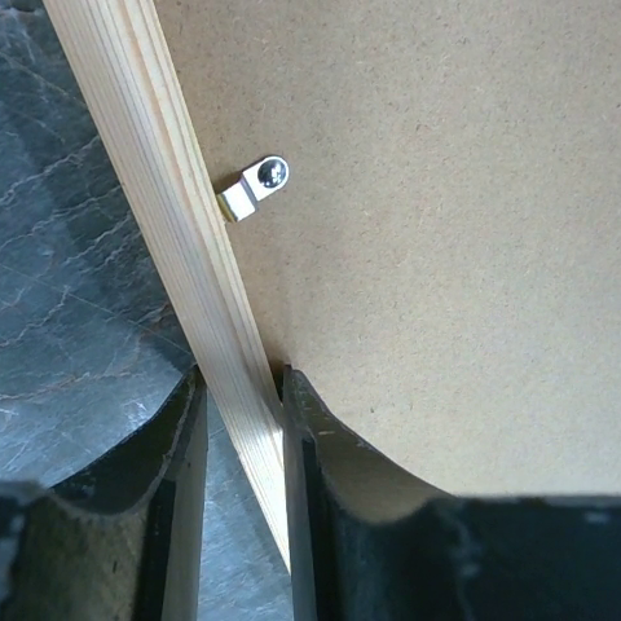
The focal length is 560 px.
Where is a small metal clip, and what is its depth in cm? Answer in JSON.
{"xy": [265, 175], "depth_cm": 12.3}
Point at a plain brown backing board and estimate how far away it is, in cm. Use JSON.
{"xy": [516, 249], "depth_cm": 16.7}
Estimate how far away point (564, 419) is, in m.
0.236
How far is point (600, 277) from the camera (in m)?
0.188
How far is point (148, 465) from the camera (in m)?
0.085
